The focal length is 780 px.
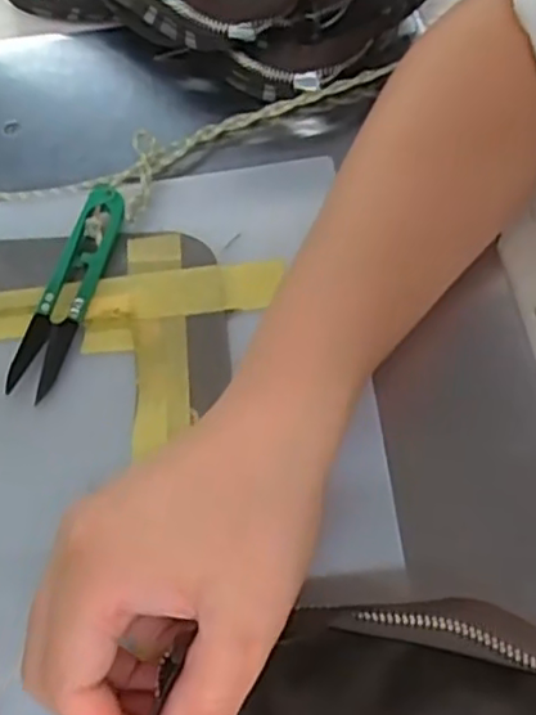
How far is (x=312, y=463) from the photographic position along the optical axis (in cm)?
25.0

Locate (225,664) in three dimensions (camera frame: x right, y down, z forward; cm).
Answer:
(-1.2, 8.5, 22.1)

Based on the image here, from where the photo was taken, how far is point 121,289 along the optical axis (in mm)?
347

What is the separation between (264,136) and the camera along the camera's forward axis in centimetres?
40.2

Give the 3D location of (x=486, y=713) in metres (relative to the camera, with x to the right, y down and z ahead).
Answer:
(0.066, 0.108, 0.244)

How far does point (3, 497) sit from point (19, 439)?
24 millimetres

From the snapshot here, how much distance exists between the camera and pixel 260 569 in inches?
9.04

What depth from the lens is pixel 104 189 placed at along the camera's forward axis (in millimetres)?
370

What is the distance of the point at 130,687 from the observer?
0.837 feet

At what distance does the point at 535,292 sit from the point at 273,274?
0.117 metres

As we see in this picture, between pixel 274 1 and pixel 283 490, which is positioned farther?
pixel 274 1

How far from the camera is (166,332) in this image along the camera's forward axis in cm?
33.6

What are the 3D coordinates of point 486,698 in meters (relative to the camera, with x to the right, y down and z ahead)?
(0.067, 0.105, 0.247)

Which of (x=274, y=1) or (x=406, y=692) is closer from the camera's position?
(x=406, y=692)

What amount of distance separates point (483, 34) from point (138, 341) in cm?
18.9

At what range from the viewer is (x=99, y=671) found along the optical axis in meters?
0.227

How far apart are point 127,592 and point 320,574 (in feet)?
0.289

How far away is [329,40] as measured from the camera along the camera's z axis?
0.378m

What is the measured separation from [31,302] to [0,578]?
0.120 meters

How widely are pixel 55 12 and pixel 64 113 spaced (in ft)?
0.297
